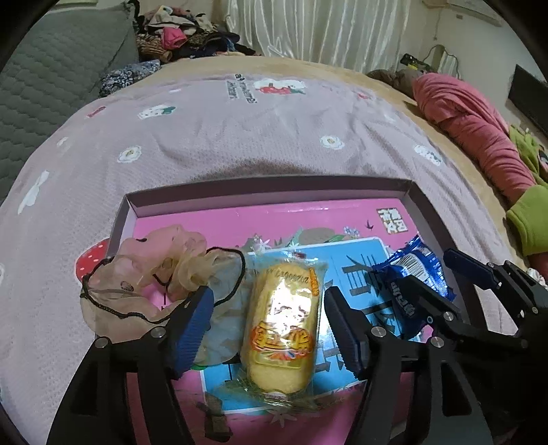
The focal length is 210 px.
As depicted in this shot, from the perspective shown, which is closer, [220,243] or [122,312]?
[122,312]

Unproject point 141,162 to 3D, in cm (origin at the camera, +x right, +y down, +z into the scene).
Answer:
(-15.5, -8.7, 21.0)

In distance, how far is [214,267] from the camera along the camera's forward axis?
13.8 cm

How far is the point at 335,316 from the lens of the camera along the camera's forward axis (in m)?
0.09

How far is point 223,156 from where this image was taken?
0.22 metres

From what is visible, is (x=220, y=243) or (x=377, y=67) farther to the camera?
(x=377, y=67)

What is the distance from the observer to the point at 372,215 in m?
0.20

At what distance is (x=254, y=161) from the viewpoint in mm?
211

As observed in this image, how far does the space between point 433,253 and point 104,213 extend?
32.3 cm

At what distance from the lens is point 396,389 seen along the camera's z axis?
0.137 ft

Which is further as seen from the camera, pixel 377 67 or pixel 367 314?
pixel 377 67

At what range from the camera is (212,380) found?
108mm

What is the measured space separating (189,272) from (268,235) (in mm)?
73

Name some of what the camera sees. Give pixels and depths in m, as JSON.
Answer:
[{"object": "box", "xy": [267, 192], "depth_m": 0.188}, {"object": "yellow cake packet", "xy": [283, 329], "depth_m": 0.106}]

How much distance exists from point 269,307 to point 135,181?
0.641 ft

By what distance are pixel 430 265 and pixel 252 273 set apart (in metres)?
0.15

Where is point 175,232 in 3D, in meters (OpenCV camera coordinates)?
(-0.066, -0.001, 0.138)

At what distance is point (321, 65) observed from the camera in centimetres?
89.4
